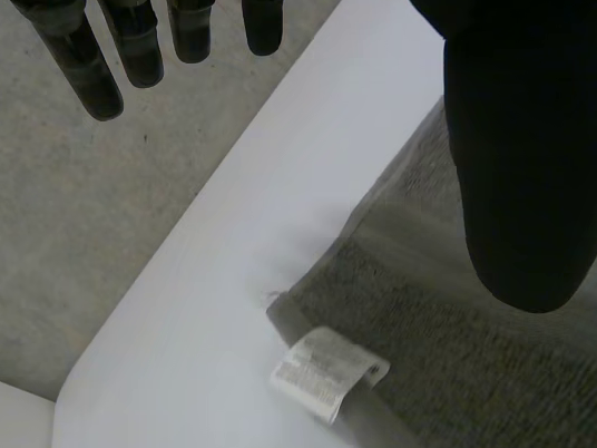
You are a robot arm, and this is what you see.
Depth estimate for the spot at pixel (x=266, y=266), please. 33.8 centimetres.
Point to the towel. (x=478, y=399)
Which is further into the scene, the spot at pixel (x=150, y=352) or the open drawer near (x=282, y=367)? Not in this picture.
